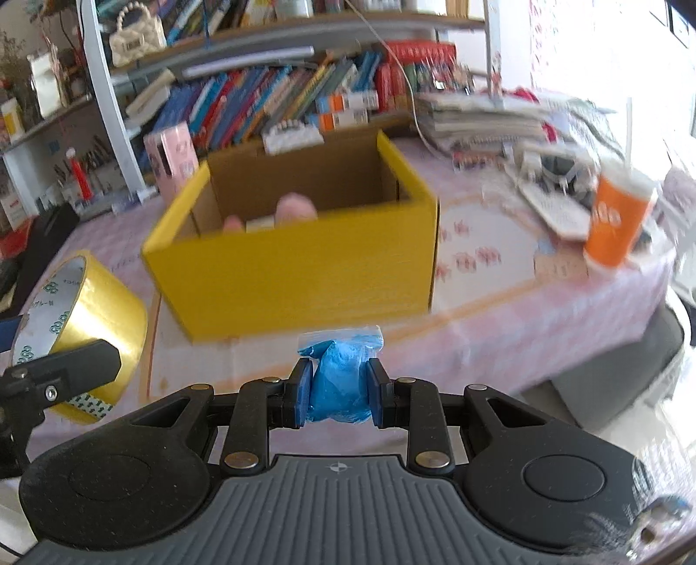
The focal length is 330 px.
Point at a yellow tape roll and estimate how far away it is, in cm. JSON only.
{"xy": [81, 304], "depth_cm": 9.9}
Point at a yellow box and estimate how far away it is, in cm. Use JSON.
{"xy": [361, 264], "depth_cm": 25.4}
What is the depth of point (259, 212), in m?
0.44
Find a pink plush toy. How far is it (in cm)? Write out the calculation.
Location: (293, 207)
Endpoints: (276, 209), (313, 204)
Size in the image = √((313 - 276)² + (209 - 204)²) = 37 px
Real size ≈ 3.8 cm
Distance from the camera = focal length × real size / size in the image = 330 × 3.8 / 37 = 33.9 cm
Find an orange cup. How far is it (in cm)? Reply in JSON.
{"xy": [610, 234], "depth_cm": 27.4}
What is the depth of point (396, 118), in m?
0.73
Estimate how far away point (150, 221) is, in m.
0.55
